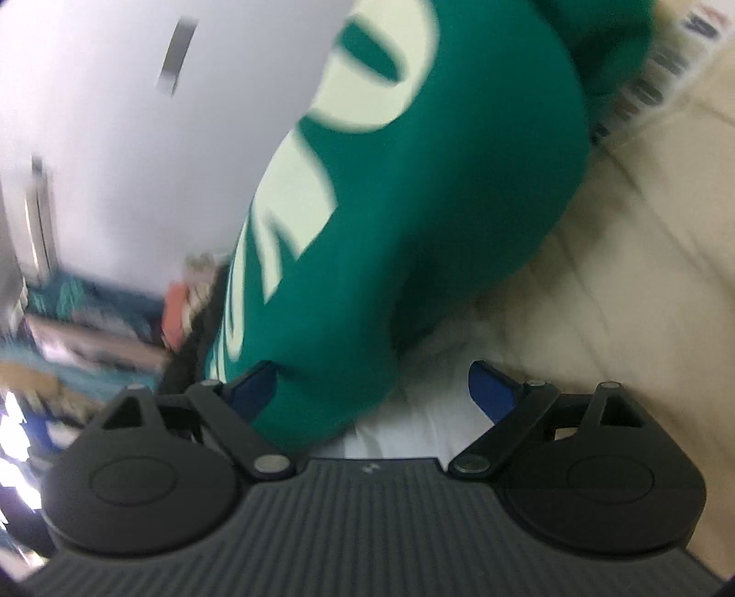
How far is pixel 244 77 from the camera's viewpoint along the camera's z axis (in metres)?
1.209

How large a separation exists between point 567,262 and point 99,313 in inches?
85.38

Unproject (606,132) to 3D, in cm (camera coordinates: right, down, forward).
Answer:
(8.9, -6.2, 9.9)

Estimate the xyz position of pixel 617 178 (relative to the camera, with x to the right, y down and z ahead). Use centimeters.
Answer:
(8.9, -4.2, 9.8)

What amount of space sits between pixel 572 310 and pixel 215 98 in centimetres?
165.0

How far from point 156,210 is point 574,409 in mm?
2106

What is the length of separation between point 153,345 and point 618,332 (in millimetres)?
2054

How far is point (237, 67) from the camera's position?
45.83 inches

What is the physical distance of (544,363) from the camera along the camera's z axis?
12.1cm

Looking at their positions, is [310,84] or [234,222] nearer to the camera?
[310,84]

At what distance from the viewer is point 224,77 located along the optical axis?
1185 mm

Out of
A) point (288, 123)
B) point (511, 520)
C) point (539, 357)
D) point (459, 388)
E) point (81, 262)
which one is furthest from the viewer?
point (81, 262)

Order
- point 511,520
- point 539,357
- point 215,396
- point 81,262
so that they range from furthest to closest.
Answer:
1. point 81,262
2. point 539,357
3. point 215,396
4. point 511,520

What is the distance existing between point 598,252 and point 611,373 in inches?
1.71

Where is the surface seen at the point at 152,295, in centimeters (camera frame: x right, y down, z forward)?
(-165.8, 1.7, 216.6)

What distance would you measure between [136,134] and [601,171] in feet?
6.196

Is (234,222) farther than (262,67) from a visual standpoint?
Yes

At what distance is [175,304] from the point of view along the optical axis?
6.412ft

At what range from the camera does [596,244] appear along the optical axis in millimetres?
106

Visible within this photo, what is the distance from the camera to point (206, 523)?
0.129ft

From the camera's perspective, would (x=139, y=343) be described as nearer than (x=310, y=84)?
No

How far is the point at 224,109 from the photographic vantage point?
1.304 meters

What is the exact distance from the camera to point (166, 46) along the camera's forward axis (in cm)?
99.2
